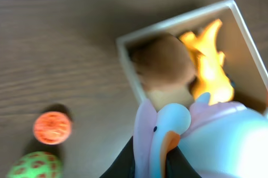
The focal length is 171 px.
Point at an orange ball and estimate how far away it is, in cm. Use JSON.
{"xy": [52, 128], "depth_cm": 26.9}
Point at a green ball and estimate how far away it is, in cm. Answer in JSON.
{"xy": [34, 165], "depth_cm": 23.3}
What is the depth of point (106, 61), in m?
0.319
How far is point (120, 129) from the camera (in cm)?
31.0
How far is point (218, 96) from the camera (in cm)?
27.8
